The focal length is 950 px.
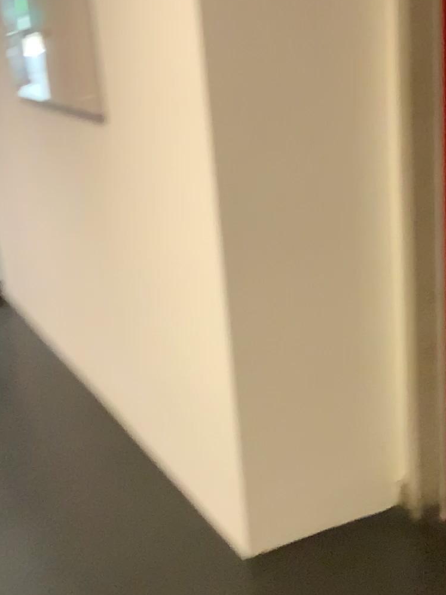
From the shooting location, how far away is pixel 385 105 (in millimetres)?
2554

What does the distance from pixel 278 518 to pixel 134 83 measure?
1.31 metres

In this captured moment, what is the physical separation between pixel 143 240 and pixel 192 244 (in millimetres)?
309

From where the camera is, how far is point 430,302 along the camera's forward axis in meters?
2.57

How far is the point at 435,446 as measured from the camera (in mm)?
2703

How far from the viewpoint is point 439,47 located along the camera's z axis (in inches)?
91.4

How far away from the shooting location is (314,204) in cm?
257

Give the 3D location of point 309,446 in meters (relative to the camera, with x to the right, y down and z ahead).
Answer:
(0.25, 0.44, 2.77)

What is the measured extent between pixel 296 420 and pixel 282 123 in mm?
844

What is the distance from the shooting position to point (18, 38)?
11.9ft

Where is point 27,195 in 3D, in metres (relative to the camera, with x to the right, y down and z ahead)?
(-0.81, -0.42, 4.01)

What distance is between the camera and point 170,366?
2.83m

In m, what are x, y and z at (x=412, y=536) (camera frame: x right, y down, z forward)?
(0.57, 0.71, 2.79)

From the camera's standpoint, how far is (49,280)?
12.8 ft

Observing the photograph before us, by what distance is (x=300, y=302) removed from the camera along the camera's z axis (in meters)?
2.63
